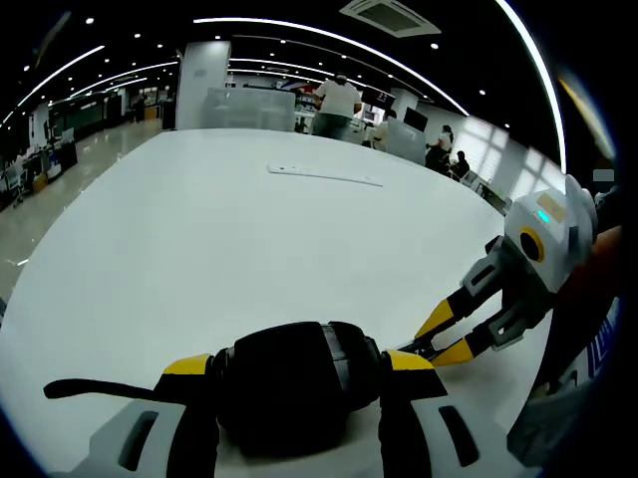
Looking through the camera, pixel column 226, row 239 is about 9 inches away.
Pixel column 396, row 248 sits 12 inches from the camera.
The difference in camera distance, pixel column 327, row 239 minus pixel column 372, row 418, is 6 inches.
The picture puts pixel column 376, row 427 at a depth of 4 inches.
Measured in 3D, the distance from pixel column 372, row 418 to pixel column 226, row 239 is 9 inches.
Seen from the camera, pixel column 476, row 273 lies at a depth of 6 inches.
